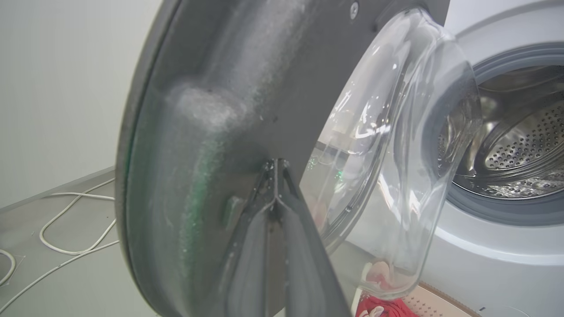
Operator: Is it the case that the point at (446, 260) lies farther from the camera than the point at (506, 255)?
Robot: Yes
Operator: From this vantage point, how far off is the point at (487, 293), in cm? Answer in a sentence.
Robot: The point at (487, 293) is at a depth of 48.0 cm.
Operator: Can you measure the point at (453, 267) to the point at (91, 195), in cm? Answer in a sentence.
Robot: The direct distance between the point at (453, 267) and the point at (91, 195) works out to 114.5 cm.
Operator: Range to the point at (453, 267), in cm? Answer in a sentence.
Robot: Relative to the camera, the point at (453, 267) sits at a depth of 50.3 cm.
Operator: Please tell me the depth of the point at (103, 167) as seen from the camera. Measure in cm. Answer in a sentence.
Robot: Looking through the camera, the point at (103, 167) is about 75.9 cm away.
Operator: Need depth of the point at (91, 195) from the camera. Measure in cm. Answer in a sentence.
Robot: The point at (91, 195) is at a depth of 77.4 cm.
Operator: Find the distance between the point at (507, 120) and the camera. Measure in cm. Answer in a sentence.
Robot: The camera is separated from the point at (507, 120) by 63.6 cm.
